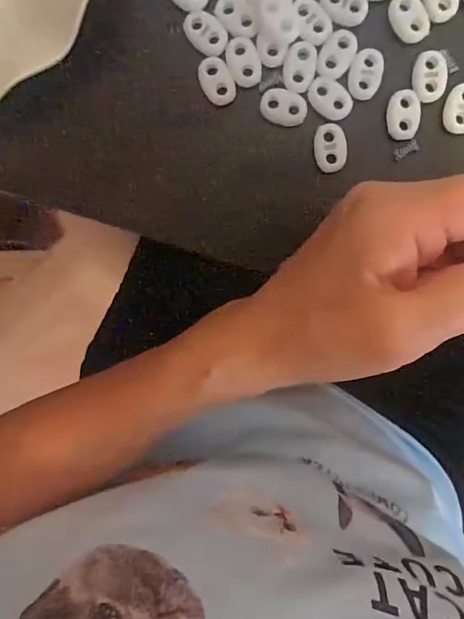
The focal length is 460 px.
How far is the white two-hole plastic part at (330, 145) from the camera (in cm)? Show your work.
Opposite edges: (330, 123), (330, 173)
Real size ≈ 2.5 cm
Apparent size = 173 − 123 = 50 px
Depth = focal length × real size ÷ apparent size = 460 × 2.5 ÷ 50 = 23.0 cm
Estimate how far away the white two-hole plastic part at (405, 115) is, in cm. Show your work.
Opposite edges: (403, 89), (403, 141)
Real size ≈ 2.5 cm
Apparent size = 141 − 89 = 52 px
Depth = focal length × real size ÷ apparent size = 460 × 2.5 ÷ 52 = 22.1 cm
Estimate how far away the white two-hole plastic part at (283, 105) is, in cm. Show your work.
Opposite edges: (259, 107), (307, 107)
Real size ≈ 2.3 cm
Apparent size = 307 − 259 = 48 px
Depth = focal length × real size ÷ apparent size = 460 × 2.3 ÷ 48 = 22.0 cm
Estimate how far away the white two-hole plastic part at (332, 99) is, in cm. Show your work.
Opposite edges: (310, 85), (349, 113)
Real size ≈ 2.3 cm
Apparent size = √((349 − 310)² + (113 − 85)²) = 48 px
Depth = focal length × real size ÷ apparent size = 460 × 2.3 ÷ 48 = 22.0 cm
